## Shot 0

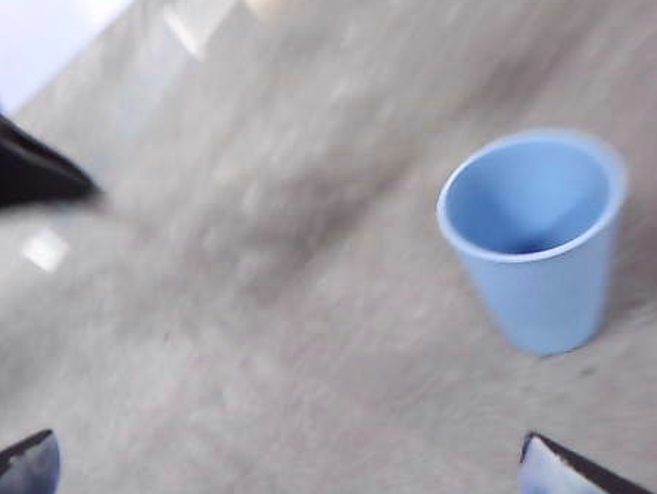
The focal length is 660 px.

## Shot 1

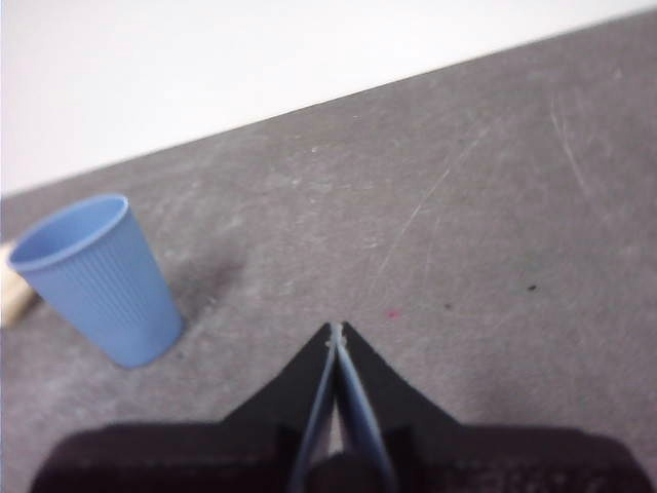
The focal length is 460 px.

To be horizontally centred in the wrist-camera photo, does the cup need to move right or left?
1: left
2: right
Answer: 2: right
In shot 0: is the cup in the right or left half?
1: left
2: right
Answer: 2: right
